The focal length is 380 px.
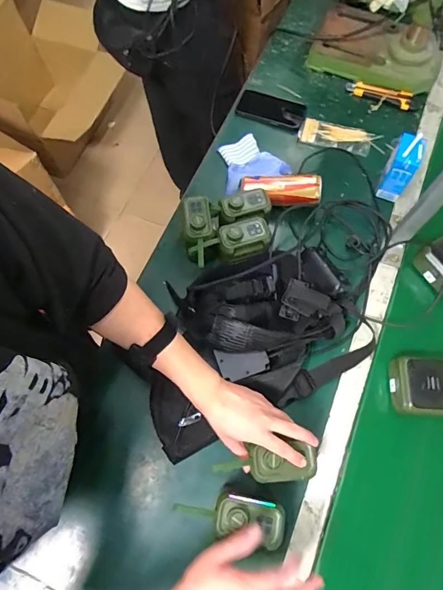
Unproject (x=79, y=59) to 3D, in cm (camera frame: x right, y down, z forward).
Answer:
(-65.3, -108.2, 172.5)

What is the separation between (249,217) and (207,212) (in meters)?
0.074

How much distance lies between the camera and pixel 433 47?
2.614 ft

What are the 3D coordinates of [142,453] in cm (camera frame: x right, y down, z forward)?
(-12.4, 25.1, 59.3)

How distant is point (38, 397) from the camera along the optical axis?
348 mm

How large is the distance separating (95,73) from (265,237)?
1593 millimetres

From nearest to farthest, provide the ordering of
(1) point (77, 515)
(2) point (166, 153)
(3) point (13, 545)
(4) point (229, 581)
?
1. (3) point (13, 545)
2. (4) point (229, 581)
3. (1) point (77, 515)
4. (2) point (166, 153)

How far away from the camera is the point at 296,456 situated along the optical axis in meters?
0.494

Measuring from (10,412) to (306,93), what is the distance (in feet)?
2.840

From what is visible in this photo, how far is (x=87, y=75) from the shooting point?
1.749 m

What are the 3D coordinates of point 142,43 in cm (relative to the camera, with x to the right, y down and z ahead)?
(-18.4, -58.3, 87.0)

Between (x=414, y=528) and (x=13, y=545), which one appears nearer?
(x=13, y=545)

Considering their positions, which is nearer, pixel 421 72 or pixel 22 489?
pixel 22 489

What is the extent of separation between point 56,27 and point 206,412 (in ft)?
6.580

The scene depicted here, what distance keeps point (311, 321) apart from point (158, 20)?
71.3 cm

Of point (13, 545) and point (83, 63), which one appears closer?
point (13, 545)

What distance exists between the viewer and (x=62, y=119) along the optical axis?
1.838 meters

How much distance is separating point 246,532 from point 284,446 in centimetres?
10.9

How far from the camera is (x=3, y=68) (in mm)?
1750

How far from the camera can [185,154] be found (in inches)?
48.73

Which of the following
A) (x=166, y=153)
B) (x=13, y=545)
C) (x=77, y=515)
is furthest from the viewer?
(x=166, y=153)

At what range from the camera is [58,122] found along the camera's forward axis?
1.852m

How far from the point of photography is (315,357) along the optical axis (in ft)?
2.053
